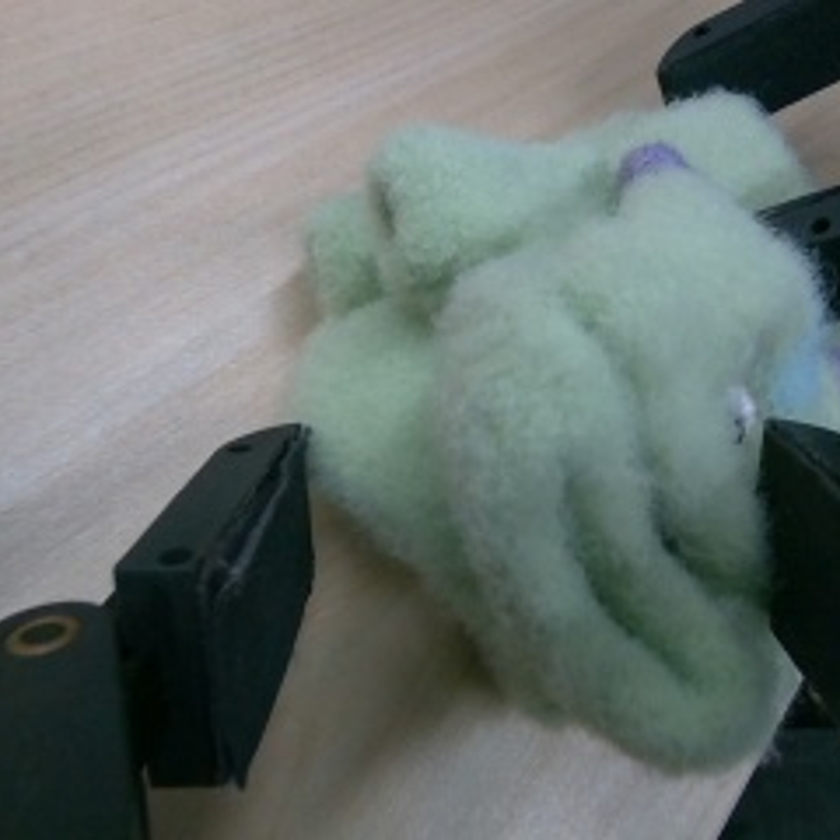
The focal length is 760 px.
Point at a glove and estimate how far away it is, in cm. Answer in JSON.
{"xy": [558, 400], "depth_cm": 8.9}
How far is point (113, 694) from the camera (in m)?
0.056
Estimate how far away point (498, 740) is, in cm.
11.5
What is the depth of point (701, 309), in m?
0.097
